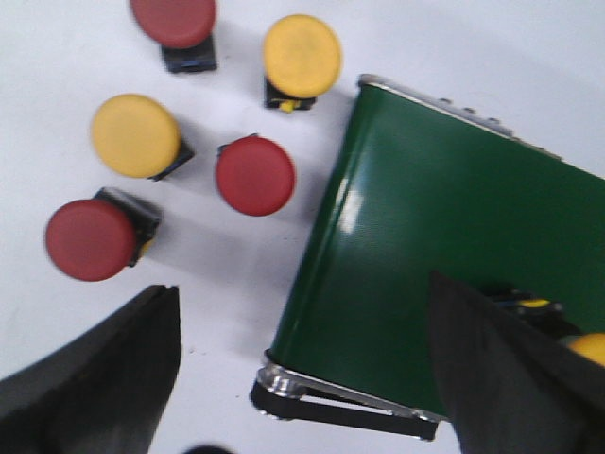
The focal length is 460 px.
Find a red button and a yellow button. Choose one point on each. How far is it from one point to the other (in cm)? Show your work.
Red button: at (91, 240), depth ≈ 21.0 cm
Yellow button: at (135, 131), depth ≈ 20.9 cm
Difference in the image plane ≈ 5.3 cm
Depth difference = 21.0 - 20.9 = 0.1 cm
Distance = √(difference in the image plane² + depth difference²) = √(5.3² + 0.1²) = 5.3 cm
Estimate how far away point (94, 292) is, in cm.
28.6
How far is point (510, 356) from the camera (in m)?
0.081
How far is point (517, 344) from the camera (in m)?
0.081
